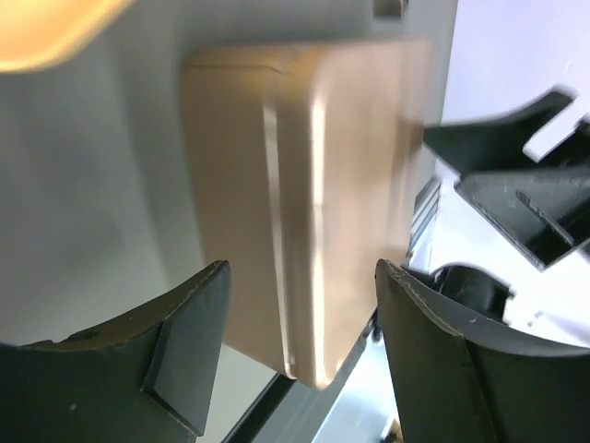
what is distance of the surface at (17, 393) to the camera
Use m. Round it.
0.05
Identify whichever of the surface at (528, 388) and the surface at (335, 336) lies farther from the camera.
surface at (335, 336)
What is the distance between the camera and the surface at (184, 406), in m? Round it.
0.10
